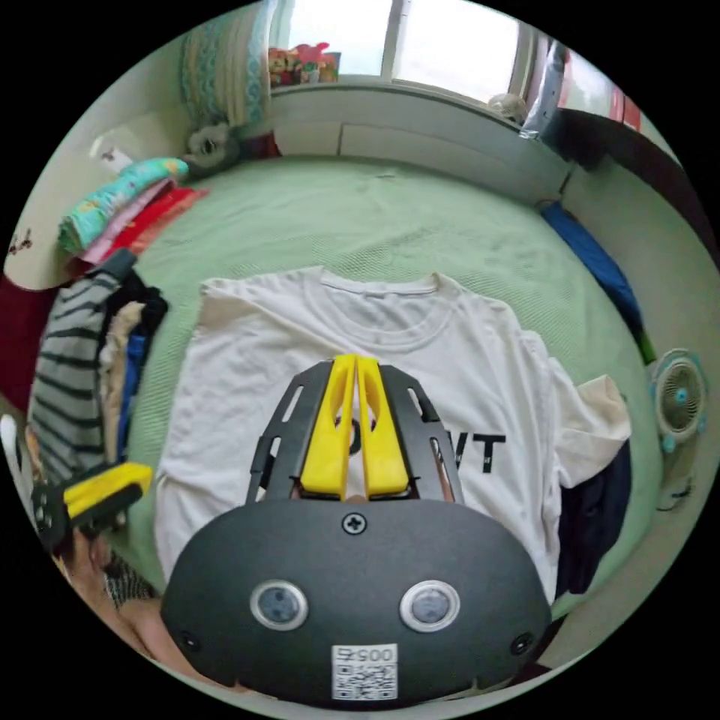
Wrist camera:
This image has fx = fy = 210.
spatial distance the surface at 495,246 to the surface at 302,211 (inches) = 19.5
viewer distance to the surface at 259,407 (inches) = 8.6
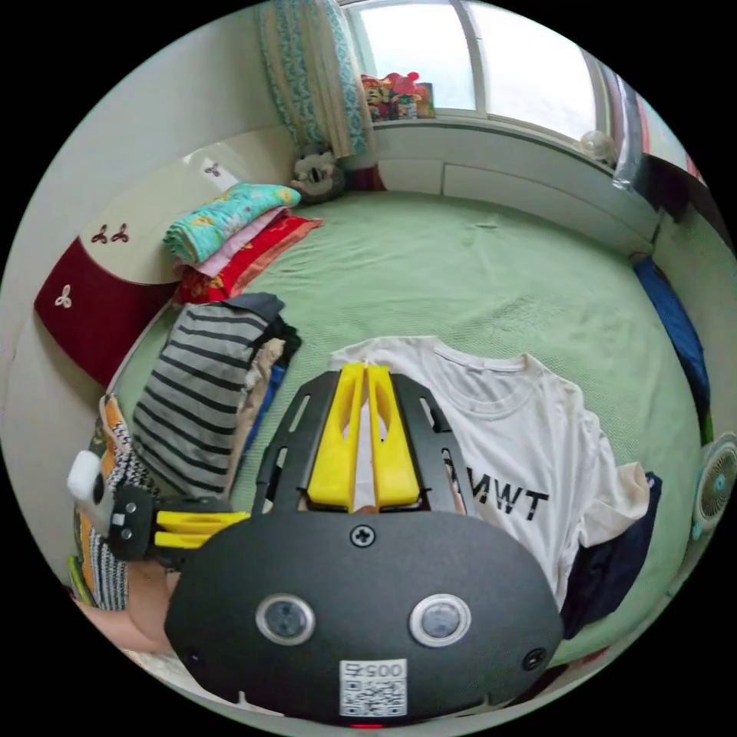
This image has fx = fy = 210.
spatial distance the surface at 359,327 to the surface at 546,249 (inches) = 31.7
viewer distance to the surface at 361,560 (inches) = 1.6
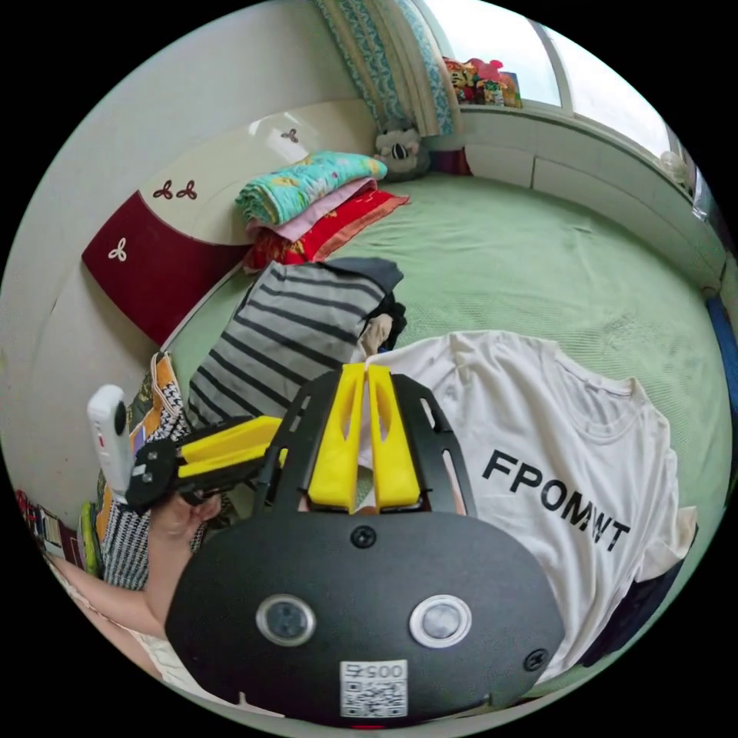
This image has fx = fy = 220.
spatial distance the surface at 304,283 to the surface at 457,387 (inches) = 11.5
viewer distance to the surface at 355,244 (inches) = 25.5
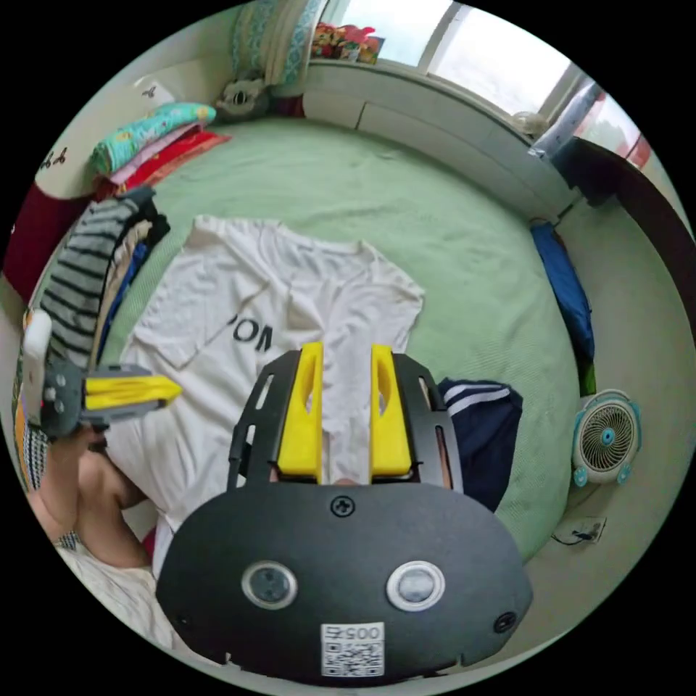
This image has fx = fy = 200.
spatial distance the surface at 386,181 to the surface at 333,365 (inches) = 25.6
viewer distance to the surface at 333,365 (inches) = 11.5
